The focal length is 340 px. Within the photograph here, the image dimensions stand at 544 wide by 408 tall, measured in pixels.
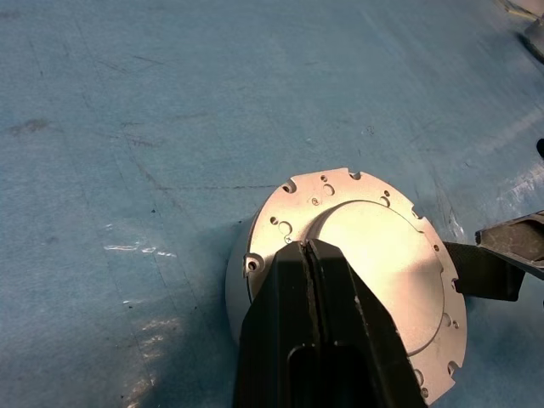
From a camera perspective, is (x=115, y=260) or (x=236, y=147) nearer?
(x=115, y=260)

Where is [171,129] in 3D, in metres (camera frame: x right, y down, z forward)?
(-0.047, -0.036, 0.157)

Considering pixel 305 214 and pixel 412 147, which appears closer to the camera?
pixel 305 214

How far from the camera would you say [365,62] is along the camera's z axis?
0.272 m

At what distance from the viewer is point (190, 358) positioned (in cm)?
11.9

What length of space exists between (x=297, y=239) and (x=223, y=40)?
0.500 ft

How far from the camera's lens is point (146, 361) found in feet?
0.367

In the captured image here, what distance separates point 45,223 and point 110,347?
0.049m

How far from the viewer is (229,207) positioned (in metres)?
0.153

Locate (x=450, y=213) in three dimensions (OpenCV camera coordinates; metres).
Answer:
(0.125, 0.005, 0.233)

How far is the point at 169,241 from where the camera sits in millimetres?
133

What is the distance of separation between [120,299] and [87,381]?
26 mm

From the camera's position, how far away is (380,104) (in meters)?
0.253

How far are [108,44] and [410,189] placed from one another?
19.5cm

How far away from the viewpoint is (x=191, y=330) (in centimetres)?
12.3

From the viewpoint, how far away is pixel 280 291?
0.072 metres

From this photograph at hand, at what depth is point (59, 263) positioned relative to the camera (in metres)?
0.113

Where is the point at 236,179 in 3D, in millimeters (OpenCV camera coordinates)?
(-17, -13, 163)

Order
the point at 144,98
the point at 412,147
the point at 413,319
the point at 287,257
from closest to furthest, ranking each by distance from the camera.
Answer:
the point at 287,257 → the point at 413,319 → the point at 144,98 → the point at 412,147

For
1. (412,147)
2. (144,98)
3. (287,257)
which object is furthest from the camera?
(412,147)

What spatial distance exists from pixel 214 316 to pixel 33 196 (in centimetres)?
7.9

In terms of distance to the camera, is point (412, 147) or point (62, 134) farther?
point (412, 147)

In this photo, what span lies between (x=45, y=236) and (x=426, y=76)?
33.1cm
